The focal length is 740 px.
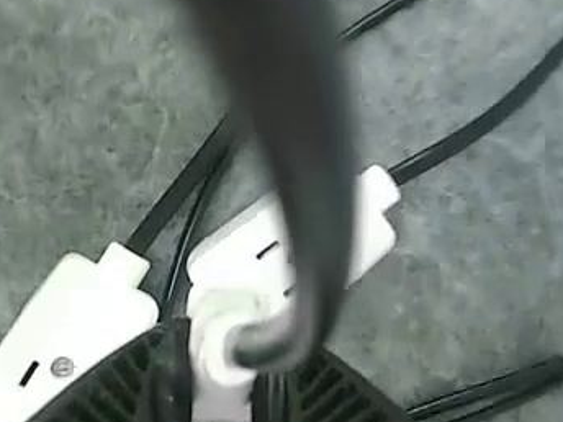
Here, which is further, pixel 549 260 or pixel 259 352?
pixel 549 260

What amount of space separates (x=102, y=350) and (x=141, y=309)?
1.3 centimetres

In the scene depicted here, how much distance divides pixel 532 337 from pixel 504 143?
6.1cm

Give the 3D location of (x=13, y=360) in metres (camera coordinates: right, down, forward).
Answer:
(-0.063, 0.035, 0.174)

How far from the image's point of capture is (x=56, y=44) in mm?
188

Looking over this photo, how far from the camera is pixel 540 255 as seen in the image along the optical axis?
0.748ft

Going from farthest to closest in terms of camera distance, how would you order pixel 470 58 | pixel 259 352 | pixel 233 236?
1. pixel 470 58
2. pixel 233 236
3. pixel 259 352

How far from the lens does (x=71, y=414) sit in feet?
0.315

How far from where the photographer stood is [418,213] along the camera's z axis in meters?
0.216

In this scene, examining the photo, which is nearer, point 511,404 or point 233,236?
point 233,236

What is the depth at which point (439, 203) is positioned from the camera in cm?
21.8

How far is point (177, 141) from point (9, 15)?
5.2 centimetres

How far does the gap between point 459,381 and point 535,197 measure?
6.1 cm

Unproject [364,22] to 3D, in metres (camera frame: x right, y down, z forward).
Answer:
(0.023, -0.053, 0.206)

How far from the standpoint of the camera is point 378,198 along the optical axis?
19.8 centimetres

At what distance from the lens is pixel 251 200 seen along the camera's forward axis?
0.204 m

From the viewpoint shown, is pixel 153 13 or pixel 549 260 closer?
pixel 153 13

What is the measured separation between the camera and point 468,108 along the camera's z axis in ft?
0.712

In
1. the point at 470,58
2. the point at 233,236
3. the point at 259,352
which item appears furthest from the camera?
the point at 470,58

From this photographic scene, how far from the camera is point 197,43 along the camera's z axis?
0.197 metres

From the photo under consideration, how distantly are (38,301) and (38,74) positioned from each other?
0.189 ft

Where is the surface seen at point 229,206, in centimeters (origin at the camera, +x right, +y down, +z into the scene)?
(-1.4, -0.1, 20.2)

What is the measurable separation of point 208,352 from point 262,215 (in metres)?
0.079
